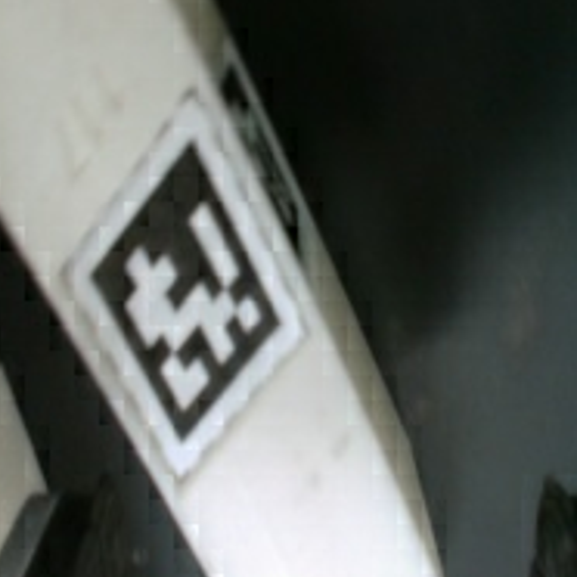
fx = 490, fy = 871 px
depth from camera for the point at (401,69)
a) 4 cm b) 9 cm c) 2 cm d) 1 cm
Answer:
b)
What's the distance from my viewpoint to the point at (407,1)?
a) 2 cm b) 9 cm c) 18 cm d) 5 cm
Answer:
b)
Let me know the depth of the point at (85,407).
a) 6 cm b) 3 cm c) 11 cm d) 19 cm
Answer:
c)
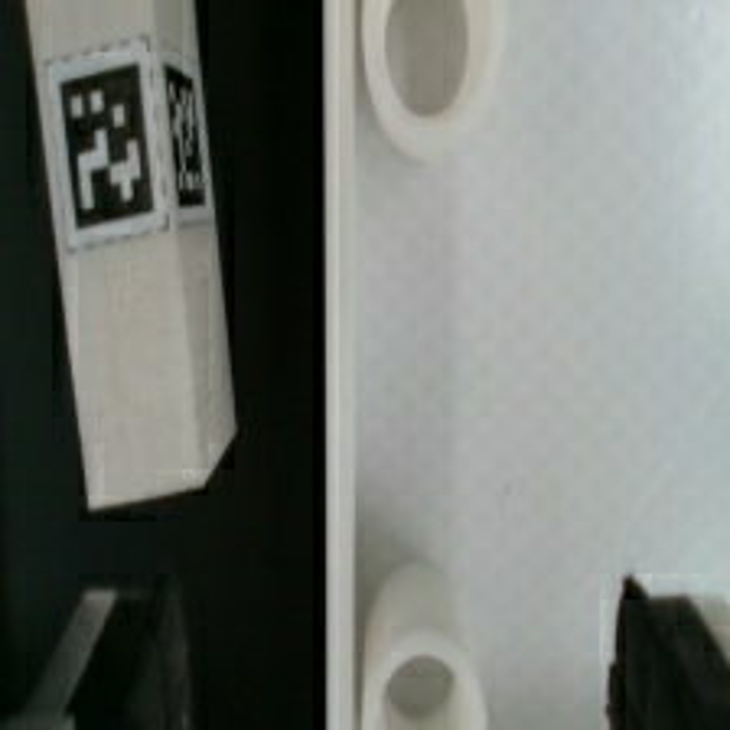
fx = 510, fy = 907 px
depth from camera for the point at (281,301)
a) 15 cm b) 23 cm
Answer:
a)
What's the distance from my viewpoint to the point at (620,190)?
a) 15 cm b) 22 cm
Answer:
a)
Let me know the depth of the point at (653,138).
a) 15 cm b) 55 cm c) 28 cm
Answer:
a)
